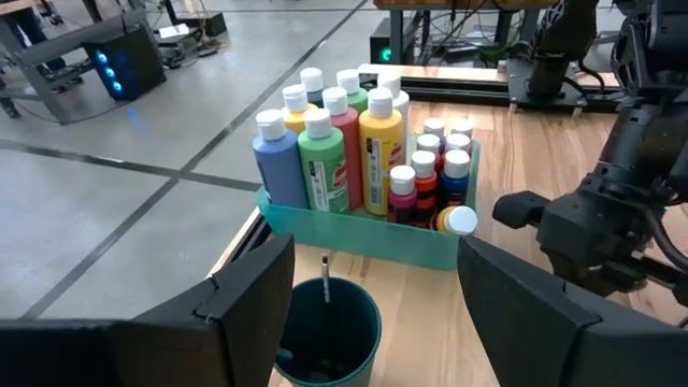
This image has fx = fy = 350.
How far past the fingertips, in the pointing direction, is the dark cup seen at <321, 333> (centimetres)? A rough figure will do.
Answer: Something like 14 centimetres.
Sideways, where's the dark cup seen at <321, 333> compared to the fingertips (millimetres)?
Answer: It comes to 31 millimetres left.
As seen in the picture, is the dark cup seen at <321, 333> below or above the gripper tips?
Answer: The dark cup seen at <321, 333> appears below the gripper tips in the picture.
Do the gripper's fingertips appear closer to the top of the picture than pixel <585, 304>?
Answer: Yes.
